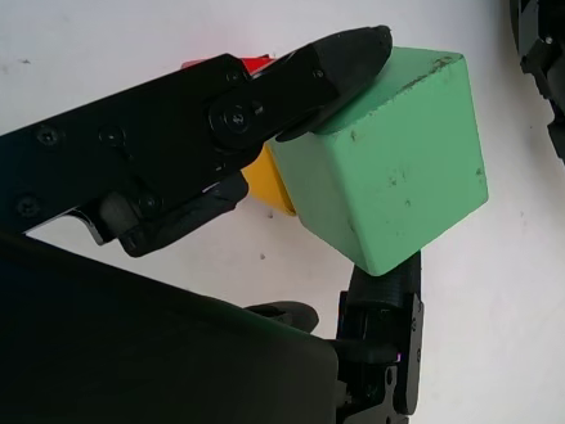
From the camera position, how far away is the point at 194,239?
280 millimetres

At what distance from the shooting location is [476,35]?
320 mm

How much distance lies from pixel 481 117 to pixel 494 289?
0.14 m

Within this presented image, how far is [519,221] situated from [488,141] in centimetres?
7.8

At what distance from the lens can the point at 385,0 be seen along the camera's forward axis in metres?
0.29

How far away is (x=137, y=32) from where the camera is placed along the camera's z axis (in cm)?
24.3

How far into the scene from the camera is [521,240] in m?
0.39

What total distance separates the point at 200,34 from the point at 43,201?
0.20 metres

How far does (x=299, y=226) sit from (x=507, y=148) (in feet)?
0.55

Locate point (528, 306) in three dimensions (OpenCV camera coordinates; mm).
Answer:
(206, 79, 416)

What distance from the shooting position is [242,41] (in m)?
0.26

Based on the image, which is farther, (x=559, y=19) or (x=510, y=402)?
(x=510, y=402)

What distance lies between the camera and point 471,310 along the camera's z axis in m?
0.39

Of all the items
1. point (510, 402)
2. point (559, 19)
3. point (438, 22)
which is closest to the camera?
point (559, 19)

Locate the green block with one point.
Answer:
(388, 157)

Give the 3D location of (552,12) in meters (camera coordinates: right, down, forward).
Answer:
(0.124, -0.092, 0.229)

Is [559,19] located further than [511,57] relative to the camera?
No

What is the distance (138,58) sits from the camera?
0.806 ft
